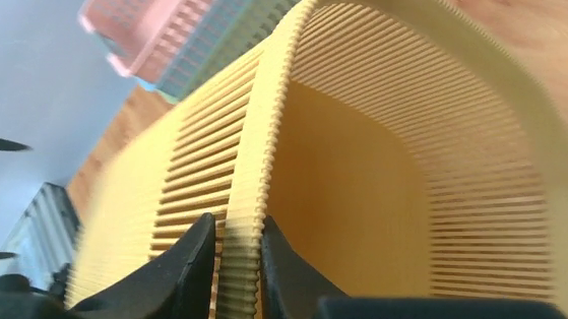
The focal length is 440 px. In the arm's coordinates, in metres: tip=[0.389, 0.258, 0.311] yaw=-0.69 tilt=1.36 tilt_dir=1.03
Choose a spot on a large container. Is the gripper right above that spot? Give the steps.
Large container: pixel (374, 132)
Where the gripper would land: (447, 312)
Offset right in the image ≈ 0.014 m, ignoring height (the point only appears left of the landing spot because of the viewpoint)
Offset up in the image ≈ 0.084 m
Image right, in the arm's axes = (cos(yaw), sin(yaw)) = (cos(-0.69), sin(-0.69)) = (0.771, -0.637)
Image up, in the arm's axes = (-sin(yaw), cos(yaw)) = (0.637, 0.771)
Move = offset right × image right + offset up × image up = 0.014 × (0.771, -0.637) + 0.084 × (0.637, 0.771) = (0.064, 0.056) m
New position = tip + move = (0.389, 0.258) + (0.064, 0.056) = (0.453, 0.314) m
Distance to move = √(0.064² + 0.056²) = 0.085 m
Lined up (within 0.02 m)? 0.085 ≥ 0.02, so no
